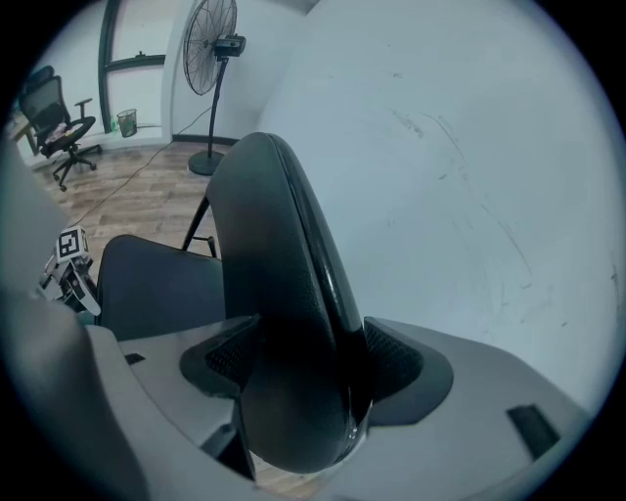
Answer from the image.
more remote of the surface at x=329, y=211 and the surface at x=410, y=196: surface at x=329, y=211
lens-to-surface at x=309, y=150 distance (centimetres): 45.4
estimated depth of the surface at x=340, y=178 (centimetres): 34.9
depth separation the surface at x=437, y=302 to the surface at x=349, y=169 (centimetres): 13.6
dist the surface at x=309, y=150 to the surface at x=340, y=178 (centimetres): 20.9
